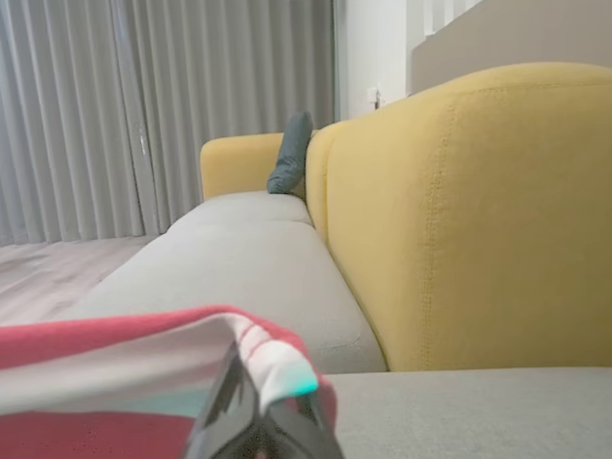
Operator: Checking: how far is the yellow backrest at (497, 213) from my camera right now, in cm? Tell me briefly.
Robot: From where the picture was taken, the yellow backrest at (497, 213) is about 58.7 cm away.
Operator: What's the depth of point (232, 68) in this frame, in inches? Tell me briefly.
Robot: In this image, the depth of point (232, 68) is roughly 149.8 in.
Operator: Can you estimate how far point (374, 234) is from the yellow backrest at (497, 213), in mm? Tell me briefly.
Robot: Measured point to point, the yellow backrest at (497, 213) and point (374, 234) are 267 mm apart.
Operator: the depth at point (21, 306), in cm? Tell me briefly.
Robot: Point (21, 306) lies at roughly 208.8 cm from the camera.
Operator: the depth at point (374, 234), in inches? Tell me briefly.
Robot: The depth of point (374, 234) is 32.7 in.
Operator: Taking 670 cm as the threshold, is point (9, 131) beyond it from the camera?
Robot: no
